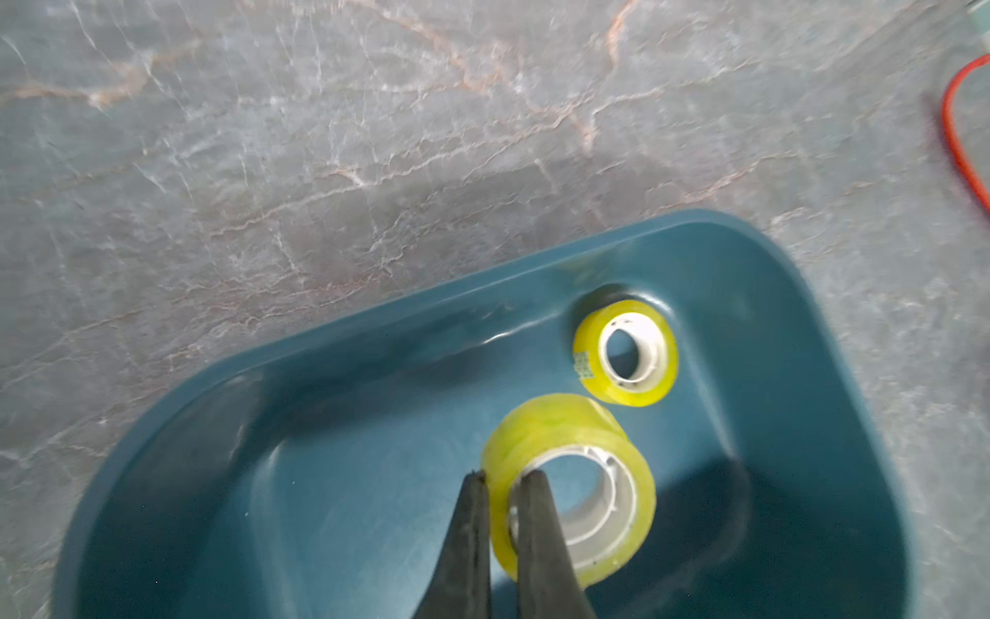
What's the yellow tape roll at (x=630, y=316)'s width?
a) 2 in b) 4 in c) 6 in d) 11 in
a
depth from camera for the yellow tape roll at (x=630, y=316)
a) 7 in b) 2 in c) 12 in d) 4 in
a
